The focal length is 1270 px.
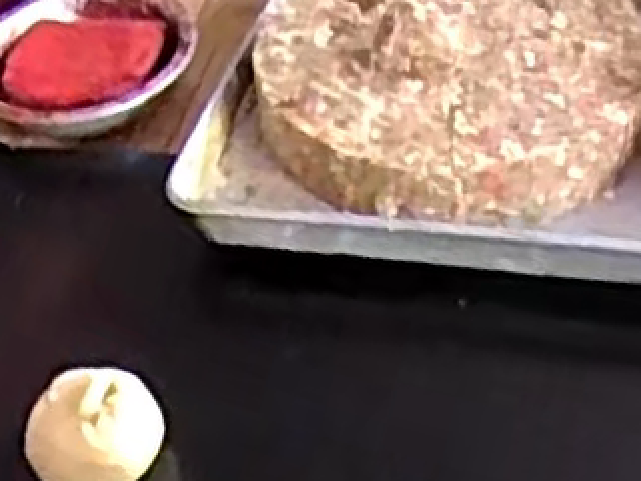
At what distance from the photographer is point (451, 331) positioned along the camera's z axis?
884 mm

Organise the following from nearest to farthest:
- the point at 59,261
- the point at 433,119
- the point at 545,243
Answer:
the point at 545,243 < the point at 433,119 < the point at 59,261

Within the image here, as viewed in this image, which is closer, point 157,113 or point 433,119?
point 433,119

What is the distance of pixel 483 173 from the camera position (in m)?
0.88

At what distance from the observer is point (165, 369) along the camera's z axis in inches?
35.51

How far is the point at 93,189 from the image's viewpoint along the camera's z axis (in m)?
1.02

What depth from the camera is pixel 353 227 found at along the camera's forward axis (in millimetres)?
857

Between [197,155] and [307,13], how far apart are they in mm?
157

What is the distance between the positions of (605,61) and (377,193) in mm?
229

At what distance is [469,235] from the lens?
0.84 metres

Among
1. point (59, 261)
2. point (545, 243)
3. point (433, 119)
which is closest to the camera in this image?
point (545, 243)

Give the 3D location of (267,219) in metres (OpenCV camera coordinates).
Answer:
(-0.036, -0.015, 0.878)

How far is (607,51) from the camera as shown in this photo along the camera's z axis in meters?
0.99

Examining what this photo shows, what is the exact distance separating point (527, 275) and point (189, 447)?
257 millimetres

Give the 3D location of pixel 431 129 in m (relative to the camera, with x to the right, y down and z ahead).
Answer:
(0.080, -0.080, 0.905)

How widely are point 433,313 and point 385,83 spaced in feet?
0.60

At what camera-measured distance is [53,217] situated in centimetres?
101.7

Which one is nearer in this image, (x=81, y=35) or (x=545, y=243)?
(x=545, y=243)

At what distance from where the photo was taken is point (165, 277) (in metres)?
0.97

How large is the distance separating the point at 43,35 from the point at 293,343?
37.4 centimetres

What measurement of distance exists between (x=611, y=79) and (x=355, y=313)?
0.27 m

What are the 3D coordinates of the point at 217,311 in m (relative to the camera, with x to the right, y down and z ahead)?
(-0.076, 0.053, 0.945)
